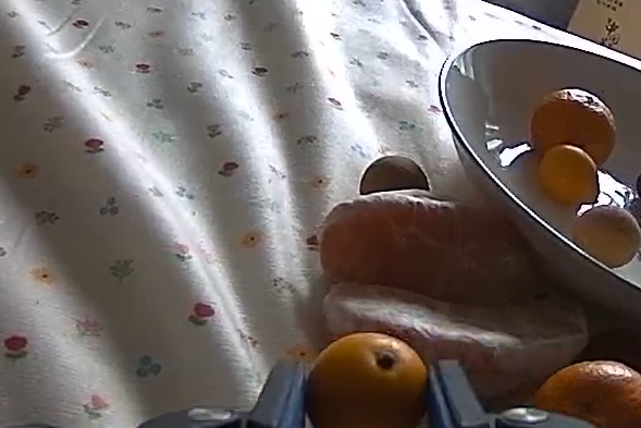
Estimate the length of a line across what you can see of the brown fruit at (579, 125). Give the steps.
Actual span ≈ 3.9 cm
Edge pixels: (532, 113), (615, 134)
Apparent span = √((615 - 532)² + (134 - 113)²) = 86 px
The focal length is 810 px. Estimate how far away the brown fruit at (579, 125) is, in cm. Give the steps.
Depth = focal length × actual span / apparent span = 810 × 3.9 / 86 = 36.7 cm
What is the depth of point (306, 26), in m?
0.401
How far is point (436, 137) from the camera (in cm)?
36.3
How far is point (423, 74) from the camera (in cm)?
40.7
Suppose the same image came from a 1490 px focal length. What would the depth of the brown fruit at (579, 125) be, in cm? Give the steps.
Depth = focal length × actual span / apparent span = 1490 × 3.9 / 86 = 67.6 cm
